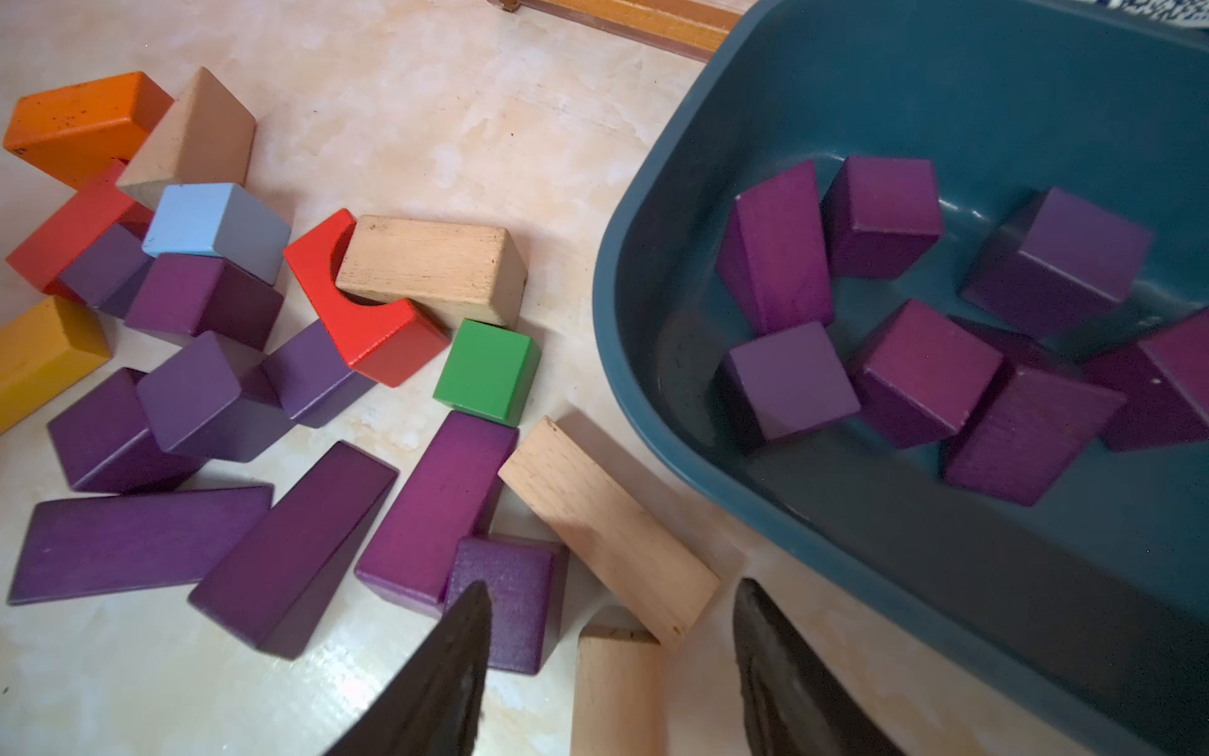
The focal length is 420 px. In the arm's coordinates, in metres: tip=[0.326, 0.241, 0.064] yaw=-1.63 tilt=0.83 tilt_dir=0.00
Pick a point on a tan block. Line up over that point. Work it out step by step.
Tan block: at (618, 693)
Going straight down, the gripper lands at: (617, 587)
Offset right in the picture ≈ -0.001 m
Offset up in the picture ≈ -0.025 m
Picture right, in the arm's axes = (cos(yaw), sin(yaw)) = (cos(-1.63), sin(-1.63)) = (-0.059, -0.998)
Picture up, in the arm's axes = (-sin(yaw), cos(yaw)) = (0.998, -0.059)
Move = offset right * picture right + offset up * picture up = -0.001 * (-0.059, -0.998) + (-0.025) * (0.998, -0.059) = (-0.025, 0.002) m
Target = tip + move = (0.326, 0.241) + (-0.025, 0.002) = (0.301, 0.243) m
Length of the move = sqrt((-0.025)^2 + 0.002^2) = 0.025 m
Lined up before the move (within 0.02 m)? 0.025 >= 0.02, so no
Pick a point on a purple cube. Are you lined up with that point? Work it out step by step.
Purple cube: at (517, 588)
Going straight down, the gripper lands at: (617, 587)
Offset right in the picture ≈ -0.028 m
Offset up in the picture ≈ 0.001 m
Picture right, in the arm's axes = (cos(yaw), sin(yaw)) = (cos(-1.63), sin(-1.63)) = (-0.059, -0.998)
Picture up, in the arm's axes = (-sin(yaw), cos(yaw)) = (0.998, -0.059)
Move = offset right * picture right + offset up * picture up = -0.028 * (-0.059, -0.998) + 0.001 * (0.998, -0.059) = (0.003, 0.028) m
Target = tip + move = (0.326, 0.241) + (0.003, 0.028) = (0.329, 0.269) m
Length of the move = sqrt(0.003^2 + 0.028^2) = 0.028 m
Lined up (within 0.02 m)? 0.028 >= 0.02, so no
